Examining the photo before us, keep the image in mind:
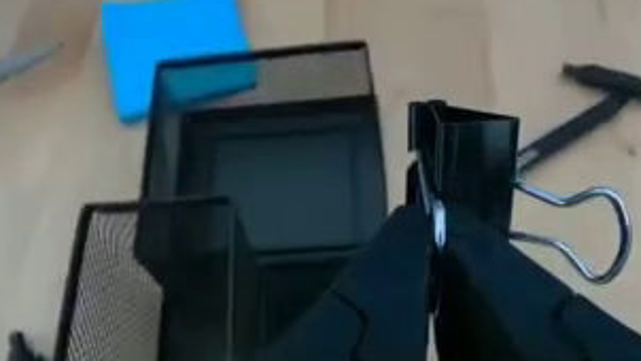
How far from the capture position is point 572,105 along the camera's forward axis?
0.35 meters

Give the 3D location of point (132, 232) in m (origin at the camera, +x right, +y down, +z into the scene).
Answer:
(-0.066, 0.018, 0.250)

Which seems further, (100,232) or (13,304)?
(13,304)

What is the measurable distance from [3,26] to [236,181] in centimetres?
19.7

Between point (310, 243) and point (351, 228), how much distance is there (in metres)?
0.02

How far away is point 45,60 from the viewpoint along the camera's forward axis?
41.1 cm

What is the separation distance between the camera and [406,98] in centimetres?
36.8

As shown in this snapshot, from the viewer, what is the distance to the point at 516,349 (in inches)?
2.53

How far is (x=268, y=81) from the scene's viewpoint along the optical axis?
0.38m

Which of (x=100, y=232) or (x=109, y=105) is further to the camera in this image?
(x=109, y=105)

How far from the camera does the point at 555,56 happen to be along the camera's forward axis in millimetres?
370

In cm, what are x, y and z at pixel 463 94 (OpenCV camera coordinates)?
(7.8, -4.7, 36.5)

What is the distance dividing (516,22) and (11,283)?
29.9 centimetres

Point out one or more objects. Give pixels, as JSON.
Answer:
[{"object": "black binder clip", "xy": [495, 177]}]

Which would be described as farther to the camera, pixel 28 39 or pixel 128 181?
pixel 28 39

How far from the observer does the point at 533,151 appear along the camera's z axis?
335mm

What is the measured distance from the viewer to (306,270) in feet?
0.95

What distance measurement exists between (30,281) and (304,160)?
0.468 ft
